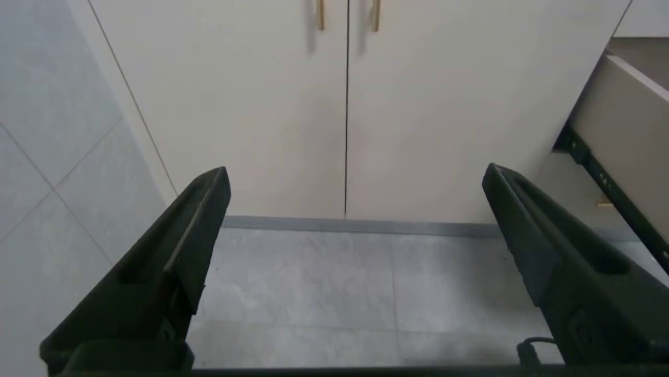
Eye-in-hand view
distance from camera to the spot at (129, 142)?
67.7 centimetres from the camera.
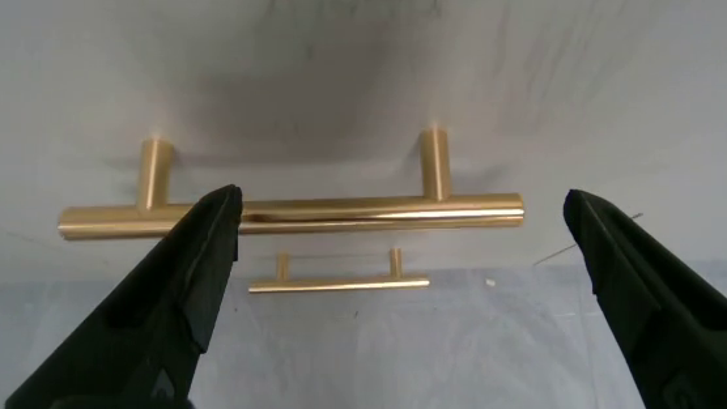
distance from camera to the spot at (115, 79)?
15.2 centimetres from the camera.
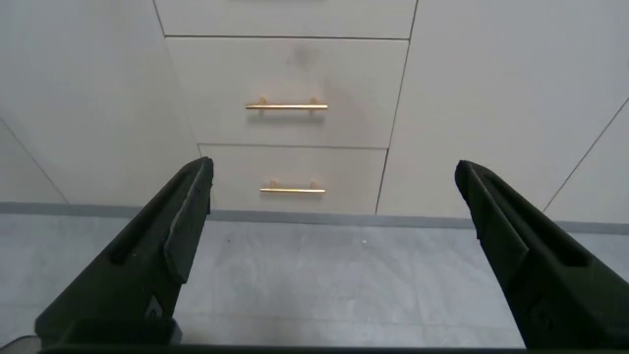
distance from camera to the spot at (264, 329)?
70.5 centimetres from the camera.
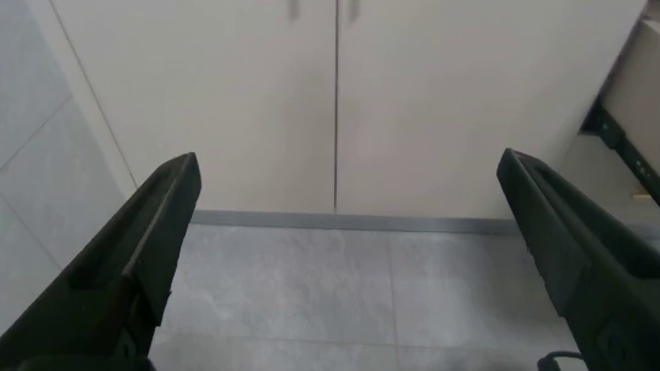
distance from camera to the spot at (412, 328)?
77.1 centimetres from the camera.
